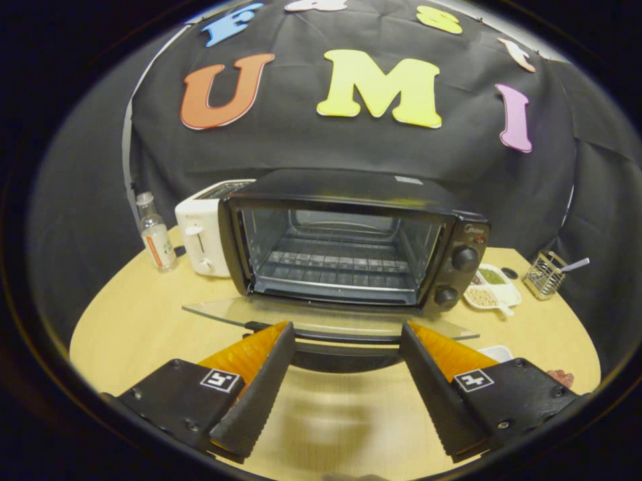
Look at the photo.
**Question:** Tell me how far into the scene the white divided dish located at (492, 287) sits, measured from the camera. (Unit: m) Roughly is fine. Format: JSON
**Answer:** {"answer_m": 0.32}

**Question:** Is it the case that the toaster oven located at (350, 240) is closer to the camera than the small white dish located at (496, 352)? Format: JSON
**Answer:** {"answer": false}

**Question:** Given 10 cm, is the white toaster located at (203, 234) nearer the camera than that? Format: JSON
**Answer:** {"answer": false}

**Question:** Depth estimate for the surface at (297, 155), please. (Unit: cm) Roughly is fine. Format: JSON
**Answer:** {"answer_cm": 53}

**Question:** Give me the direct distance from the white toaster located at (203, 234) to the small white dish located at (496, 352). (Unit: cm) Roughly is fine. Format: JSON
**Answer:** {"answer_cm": 50}

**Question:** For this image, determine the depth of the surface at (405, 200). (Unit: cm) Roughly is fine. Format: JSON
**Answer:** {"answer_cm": 23}

